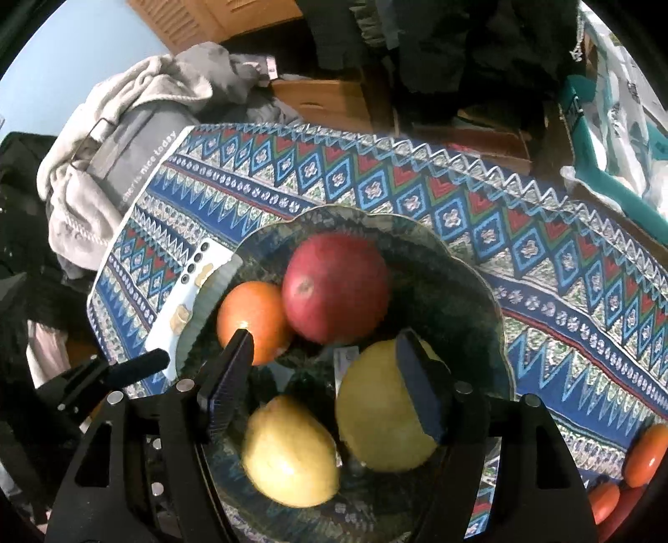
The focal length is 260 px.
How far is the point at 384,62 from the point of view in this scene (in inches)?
13.66

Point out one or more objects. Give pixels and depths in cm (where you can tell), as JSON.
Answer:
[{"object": "dark patterned plate", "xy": [472, 288]}, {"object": "red apple", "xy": [336, 286], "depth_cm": 14.4}, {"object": "white phone", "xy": [188, 309], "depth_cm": 25.0}, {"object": "yellow lemon-like fruit", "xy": [384, 405], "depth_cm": 11.3}, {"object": "yellow-green pear", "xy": [288, 453], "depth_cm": 11.7}]

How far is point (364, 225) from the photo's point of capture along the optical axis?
0.682ft

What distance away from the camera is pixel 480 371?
5.43 inches

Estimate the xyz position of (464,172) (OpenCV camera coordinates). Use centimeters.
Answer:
(12.0, -8.3, 18.4)

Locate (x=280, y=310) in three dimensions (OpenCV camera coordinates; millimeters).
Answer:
(-29, 28, 174)

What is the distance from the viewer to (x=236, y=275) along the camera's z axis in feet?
0.801

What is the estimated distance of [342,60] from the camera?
35.7 centimetres

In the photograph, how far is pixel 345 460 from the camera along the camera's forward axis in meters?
0.154

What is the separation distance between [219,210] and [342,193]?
15.7 centimetres

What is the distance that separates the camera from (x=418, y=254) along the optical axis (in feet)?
0.620

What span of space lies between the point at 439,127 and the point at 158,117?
2.050 feet

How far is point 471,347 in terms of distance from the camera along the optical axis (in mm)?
149

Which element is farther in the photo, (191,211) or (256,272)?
(191,211)

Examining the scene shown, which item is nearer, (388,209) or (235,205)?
(388,209)

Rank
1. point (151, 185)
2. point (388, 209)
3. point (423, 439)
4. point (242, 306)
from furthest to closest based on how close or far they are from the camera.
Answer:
point (151, 185) > point (388, 209) > point (242, 306) > point (423, 439)

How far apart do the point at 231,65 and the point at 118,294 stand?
60.2 cm

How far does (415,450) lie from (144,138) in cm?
55.8
